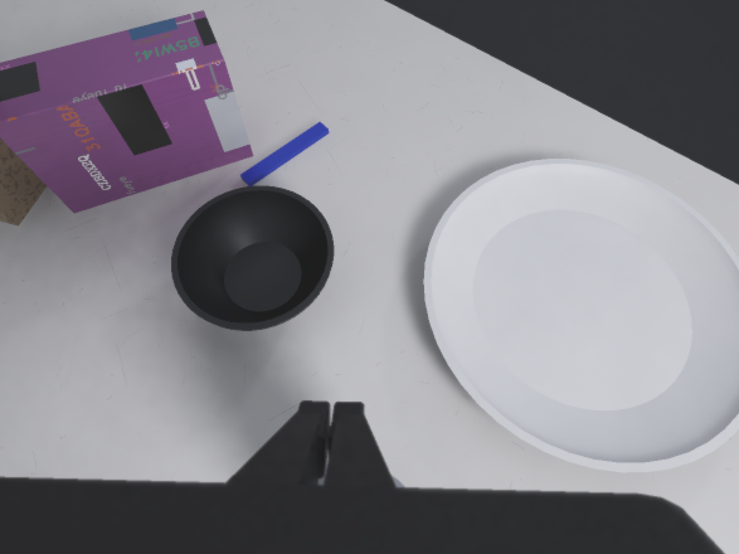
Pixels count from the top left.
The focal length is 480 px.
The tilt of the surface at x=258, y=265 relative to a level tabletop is 0°.
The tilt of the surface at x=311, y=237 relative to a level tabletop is 59°.
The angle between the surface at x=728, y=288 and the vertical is 61°.
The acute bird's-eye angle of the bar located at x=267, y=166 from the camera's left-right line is 43°.
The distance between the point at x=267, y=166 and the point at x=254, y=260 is 8 centimetres.
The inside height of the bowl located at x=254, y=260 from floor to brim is 3 centimetres.
